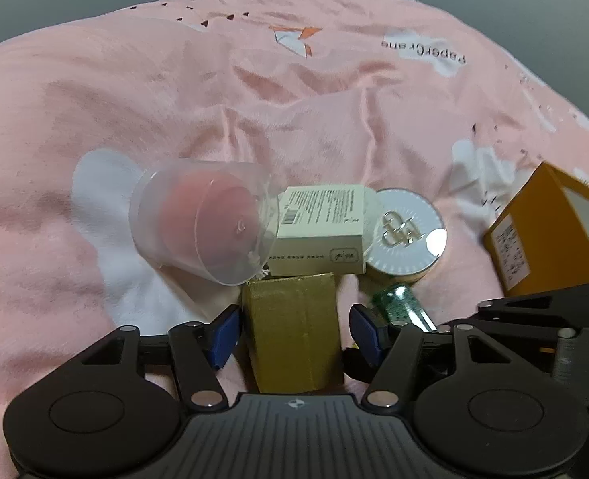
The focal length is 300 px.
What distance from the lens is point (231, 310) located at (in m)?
0.130

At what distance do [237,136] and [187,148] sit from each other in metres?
0.041

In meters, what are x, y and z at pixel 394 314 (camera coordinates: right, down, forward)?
(0.065, 0.049, 0.182)

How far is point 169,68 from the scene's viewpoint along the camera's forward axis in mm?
170

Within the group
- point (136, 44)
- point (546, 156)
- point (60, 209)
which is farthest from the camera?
point (546, 156)

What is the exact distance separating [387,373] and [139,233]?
131 millimetres

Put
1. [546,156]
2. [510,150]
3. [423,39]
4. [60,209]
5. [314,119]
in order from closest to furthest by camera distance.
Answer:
[60,209], [314,119], [510,150], [546,156], [423,39]

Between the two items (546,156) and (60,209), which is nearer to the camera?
(60,209)

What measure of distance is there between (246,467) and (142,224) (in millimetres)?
131

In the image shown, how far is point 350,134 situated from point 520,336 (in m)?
0.214

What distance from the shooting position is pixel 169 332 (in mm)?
93

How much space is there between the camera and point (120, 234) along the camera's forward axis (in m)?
0.129

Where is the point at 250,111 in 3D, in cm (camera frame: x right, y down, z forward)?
(-3.6, -10.3, 22.4)

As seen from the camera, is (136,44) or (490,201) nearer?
(136,44)

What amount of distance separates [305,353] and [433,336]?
6.0cm

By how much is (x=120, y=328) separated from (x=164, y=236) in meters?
0.059

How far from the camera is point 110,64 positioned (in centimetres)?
13.2

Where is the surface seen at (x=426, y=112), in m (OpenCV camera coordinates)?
(0.144, -0.138, 0.283)

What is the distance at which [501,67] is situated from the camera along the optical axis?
45.1 cm

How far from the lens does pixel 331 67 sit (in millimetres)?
301

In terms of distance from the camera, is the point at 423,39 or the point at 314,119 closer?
the point at 314,119

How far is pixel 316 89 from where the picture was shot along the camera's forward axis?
0.922 ft

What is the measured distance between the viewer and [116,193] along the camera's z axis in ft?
0.431
